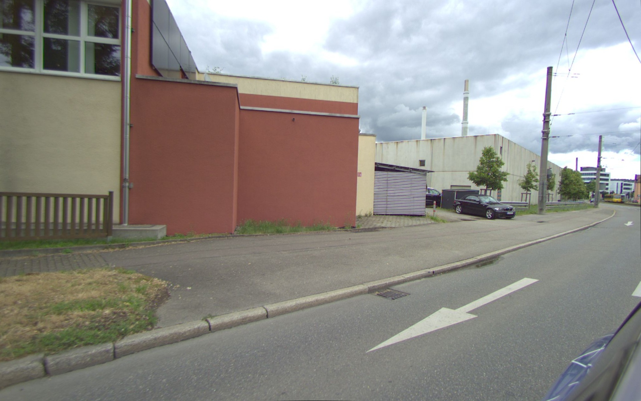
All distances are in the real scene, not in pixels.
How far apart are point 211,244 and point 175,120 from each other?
3389 millimetres

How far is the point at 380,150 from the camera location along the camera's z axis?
43086mm

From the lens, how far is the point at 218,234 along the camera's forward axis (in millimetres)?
8589

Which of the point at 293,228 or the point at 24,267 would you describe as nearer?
the point at 24,267

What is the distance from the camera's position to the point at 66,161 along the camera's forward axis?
324 inches

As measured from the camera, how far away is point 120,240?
7.35 m

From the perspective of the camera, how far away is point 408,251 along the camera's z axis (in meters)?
8.23

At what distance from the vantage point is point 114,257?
20.4 feet

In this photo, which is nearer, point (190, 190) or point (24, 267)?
point (24, 267)

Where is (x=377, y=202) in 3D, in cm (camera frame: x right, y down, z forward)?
(302, 25, 1629)

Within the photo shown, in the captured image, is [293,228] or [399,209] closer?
[293,228]

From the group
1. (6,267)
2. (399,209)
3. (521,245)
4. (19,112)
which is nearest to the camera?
(6,267)

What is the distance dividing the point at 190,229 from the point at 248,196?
308 centimetres

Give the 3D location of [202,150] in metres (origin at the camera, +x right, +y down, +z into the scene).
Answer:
(-3.01, -1.18, 8.79)

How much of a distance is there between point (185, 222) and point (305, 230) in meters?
3.56

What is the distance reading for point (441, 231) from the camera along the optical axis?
1243 cm

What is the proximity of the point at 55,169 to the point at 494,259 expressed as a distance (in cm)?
1122

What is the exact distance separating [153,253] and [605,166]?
6645cm

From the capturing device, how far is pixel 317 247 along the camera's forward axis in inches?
316

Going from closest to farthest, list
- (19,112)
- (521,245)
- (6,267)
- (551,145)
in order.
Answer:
(6,267) → (19,112) → (521,245) → (551,145)

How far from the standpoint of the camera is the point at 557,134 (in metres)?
25.6

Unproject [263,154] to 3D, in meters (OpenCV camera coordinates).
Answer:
(-1.83, -1.41, 11.56)

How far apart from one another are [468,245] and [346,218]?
13.8ft
